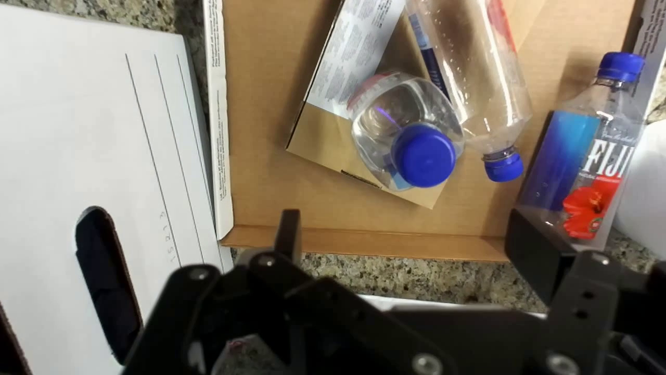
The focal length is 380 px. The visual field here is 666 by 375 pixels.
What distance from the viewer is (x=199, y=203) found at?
1.186 feet

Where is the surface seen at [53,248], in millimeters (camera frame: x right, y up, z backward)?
(-139, -30, -188)

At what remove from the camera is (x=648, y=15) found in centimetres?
34.6

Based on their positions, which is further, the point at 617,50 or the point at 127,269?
the point at 617,50

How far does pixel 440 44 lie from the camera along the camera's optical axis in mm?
295

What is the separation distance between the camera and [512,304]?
467 millimetres

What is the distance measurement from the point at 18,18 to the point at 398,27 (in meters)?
0.265

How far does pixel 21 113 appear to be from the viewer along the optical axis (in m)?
0.176

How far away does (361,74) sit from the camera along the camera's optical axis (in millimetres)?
351

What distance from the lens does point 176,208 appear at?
316mm

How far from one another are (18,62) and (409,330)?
8.22 inches

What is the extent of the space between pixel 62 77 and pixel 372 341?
218mm

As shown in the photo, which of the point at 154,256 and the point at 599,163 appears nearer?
the point at 154,256

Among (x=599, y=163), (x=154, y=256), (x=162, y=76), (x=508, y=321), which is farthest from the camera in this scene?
(x=599, y=163)

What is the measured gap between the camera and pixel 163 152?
305 millimetres

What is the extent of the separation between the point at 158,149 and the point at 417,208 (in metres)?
0.264

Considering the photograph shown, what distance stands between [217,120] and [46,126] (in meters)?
0.181

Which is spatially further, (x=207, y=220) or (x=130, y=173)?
(x=207, y=220)

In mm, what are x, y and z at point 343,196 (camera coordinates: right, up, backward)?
(8, -8, -416)

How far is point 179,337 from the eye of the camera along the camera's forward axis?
0.084 m

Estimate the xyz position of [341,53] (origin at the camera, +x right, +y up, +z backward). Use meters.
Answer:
(0.005, 0.121, -0.345)

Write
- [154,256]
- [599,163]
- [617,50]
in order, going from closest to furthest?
1. [154,256]
2. [599,163]
3. [617,50]
